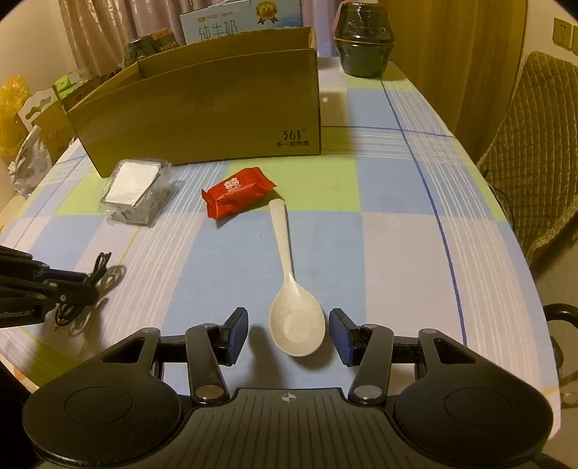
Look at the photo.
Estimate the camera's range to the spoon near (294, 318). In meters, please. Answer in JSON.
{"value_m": 0.151}

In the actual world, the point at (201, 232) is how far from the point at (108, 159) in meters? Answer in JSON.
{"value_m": 0.225}

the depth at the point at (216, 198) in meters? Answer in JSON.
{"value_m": 0.242}

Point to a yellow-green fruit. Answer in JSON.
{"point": null}

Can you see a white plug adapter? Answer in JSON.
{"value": false}

